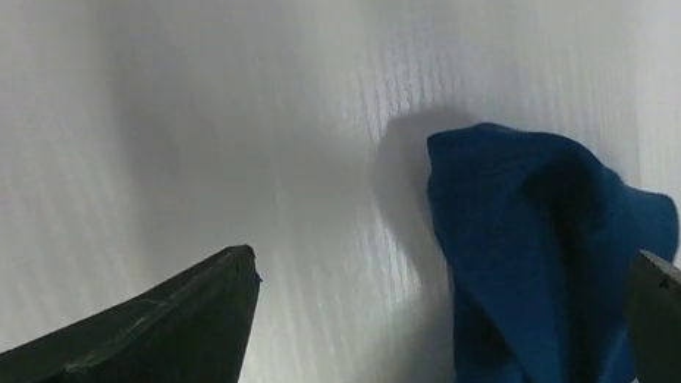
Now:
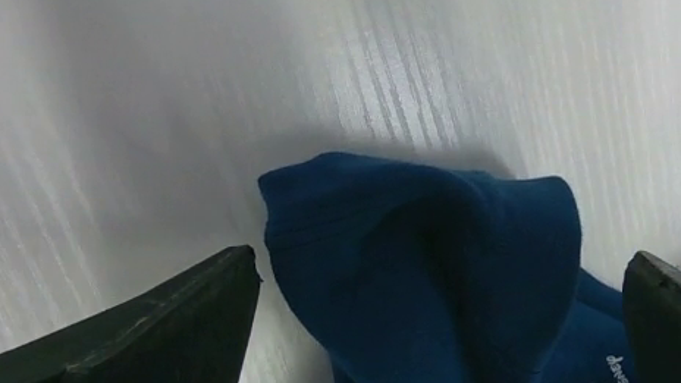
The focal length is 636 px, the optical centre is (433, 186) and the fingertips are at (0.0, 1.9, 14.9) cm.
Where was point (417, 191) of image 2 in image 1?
[556, 157]
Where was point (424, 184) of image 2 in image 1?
[563, 151]
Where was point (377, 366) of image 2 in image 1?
[507, 305]
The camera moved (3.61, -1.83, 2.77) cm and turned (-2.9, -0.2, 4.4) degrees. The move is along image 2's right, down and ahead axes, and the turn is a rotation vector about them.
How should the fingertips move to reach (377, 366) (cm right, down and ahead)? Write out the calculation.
In image 1: (507, 305)
Lens distortion: small
With the camera's turn undone = (507, 305) rotated by (2.9, 0.2, -4.4) degrees = (516, 266)
Shift in x = 516 - 377 = 139 px
Pixels from centre = 516 - 433 = 83 px
Depth = (focal length * move right - pixels from centre * move ahead) / shift = (636 * 3.61 - 83 * 2.77) / 139 = (2295.96 - 229.91) / 139 = 2066.05 / 139 = 14.9 cm
Right of the camera = (x - centre x) * depth / focal length = (377 - 433) * 14.9 / 636 = -1.3 cm
Down from the camera = (y - centre y) * depth / focal length = (366 - 186) * 14.9 / 636 = 4.2 cm
From the fingertips = (right, down, depth) - fingertips = (-1.3, 4.2, 14.9) - (0.0, 1.9, 14.9) = (-1.3, 2.3, 0.0) cm
Would closing now pinch that exact spot? maybe
